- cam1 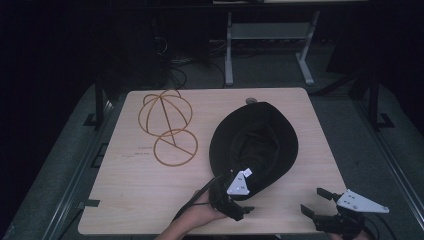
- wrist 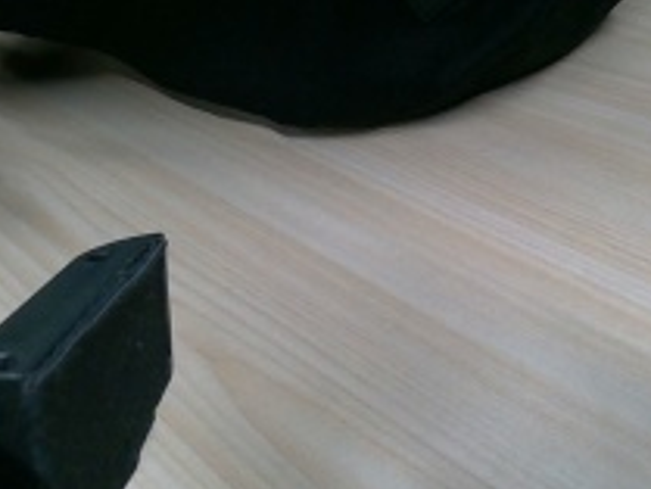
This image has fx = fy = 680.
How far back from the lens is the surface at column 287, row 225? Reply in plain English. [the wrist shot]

In camera coordinates, the surface at column 287, row 225 has a depth of 186 millimeters.

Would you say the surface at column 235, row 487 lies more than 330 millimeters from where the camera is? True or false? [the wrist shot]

False

